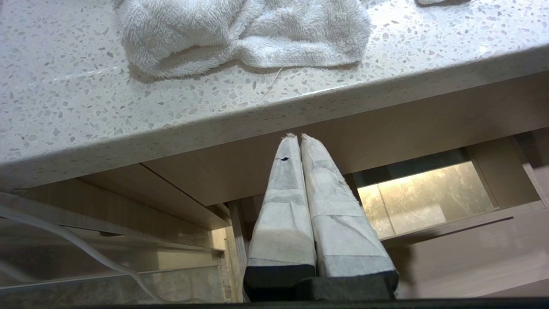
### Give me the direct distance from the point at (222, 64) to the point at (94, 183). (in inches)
7.9 in

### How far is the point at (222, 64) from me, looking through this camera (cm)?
17.0 cm

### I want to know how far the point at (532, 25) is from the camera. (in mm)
182 mm

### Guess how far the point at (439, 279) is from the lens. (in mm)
665 mm

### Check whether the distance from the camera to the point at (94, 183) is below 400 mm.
yes

